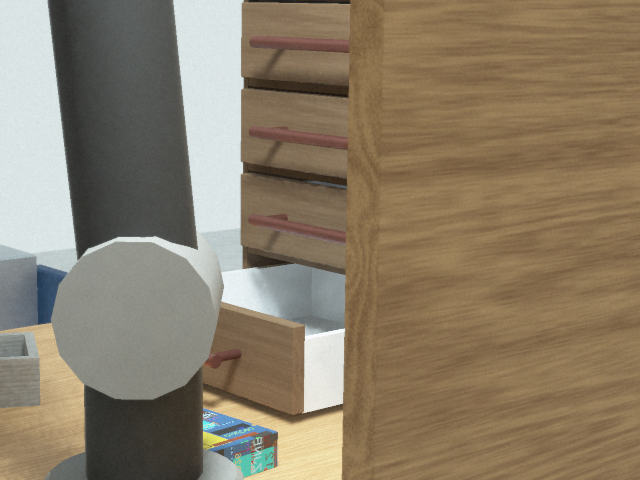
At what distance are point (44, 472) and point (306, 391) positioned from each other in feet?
0.717

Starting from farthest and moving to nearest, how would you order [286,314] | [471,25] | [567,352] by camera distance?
[286,314], [567,352], [471,25]

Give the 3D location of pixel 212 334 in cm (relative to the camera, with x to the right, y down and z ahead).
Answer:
(-6.1, 5.3, 77.5)

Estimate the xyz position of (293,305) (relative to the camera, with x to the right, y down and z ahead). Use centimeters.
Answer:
(-2.6, 6.5, 136.1)

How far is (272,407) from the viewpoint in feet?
3.500

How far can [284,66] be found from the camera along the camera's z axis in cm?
124.1

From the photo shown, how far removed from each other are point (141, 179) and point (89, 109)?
0.049 m

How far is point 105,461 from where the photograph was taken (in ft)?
2.650

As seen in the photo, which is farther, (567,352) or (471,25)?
(567,352)

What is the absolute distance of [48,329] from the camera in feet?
4.416

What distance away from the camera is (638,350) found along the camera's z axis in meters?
0.681

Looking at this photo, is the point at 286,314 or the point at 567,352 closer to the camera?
the point at 567,352

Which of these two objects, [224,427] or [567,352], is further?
[224,427]

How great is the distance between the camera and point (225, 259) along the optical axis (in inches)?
239.91

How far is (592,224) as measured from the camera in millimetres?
643

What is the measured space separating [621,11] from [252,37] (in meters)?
0.621

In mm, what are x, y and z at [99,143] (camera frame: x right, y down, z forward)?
(-124, -54, 771)

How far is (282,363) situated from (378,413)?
19.26 inches

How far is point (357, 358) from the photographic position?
0.570 meters

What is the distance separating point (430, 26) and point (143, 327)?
29.5 centimetres

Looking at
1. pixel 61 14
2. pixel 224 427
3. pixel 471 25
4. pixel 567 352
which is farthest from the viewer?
pixel 224 427

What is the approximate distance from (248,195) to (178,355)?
53.5 cm

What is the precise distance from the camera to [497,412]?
0.616 m
